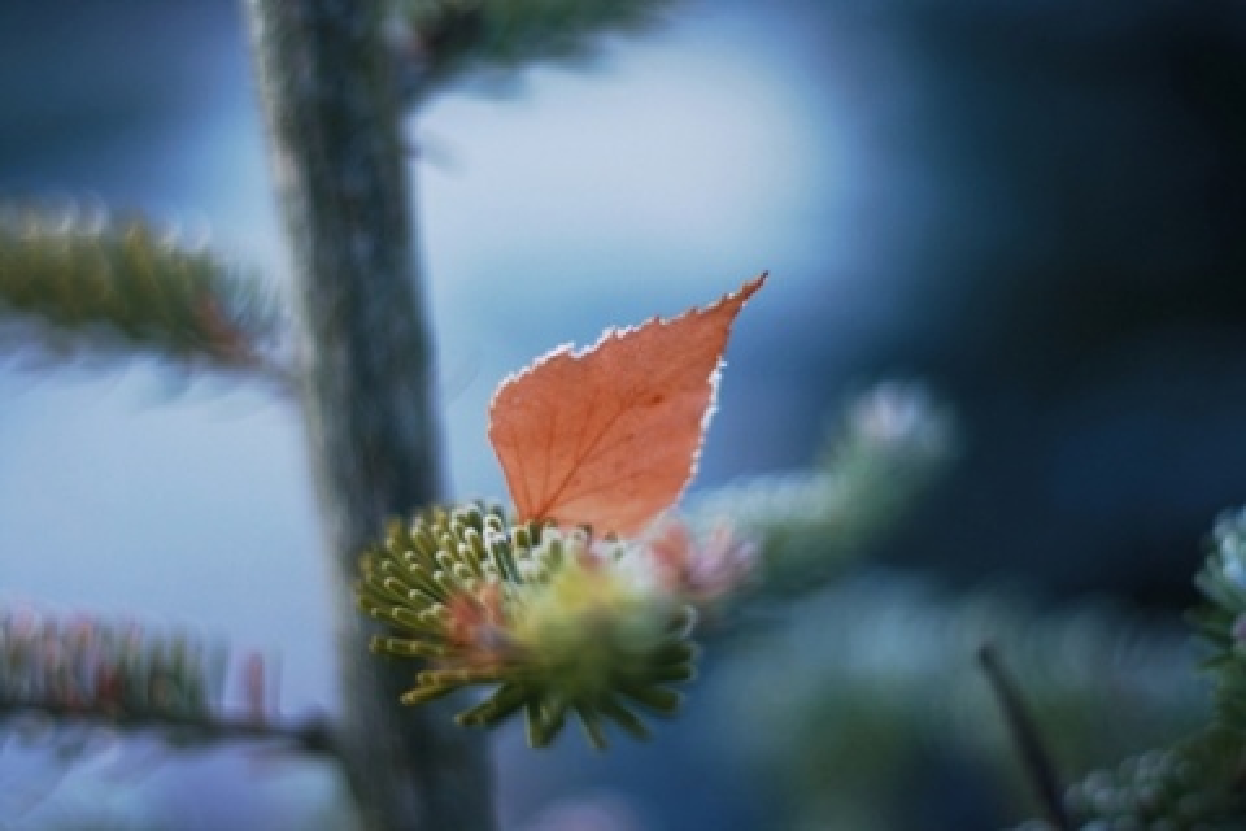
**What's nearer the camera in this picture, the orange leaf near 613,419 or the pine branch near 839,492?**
orange leaf

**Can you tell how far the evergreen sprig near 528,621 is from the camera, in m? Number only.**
0.346

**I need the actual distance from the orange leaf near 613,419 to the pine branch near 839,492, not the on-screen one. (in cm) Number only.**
25.7

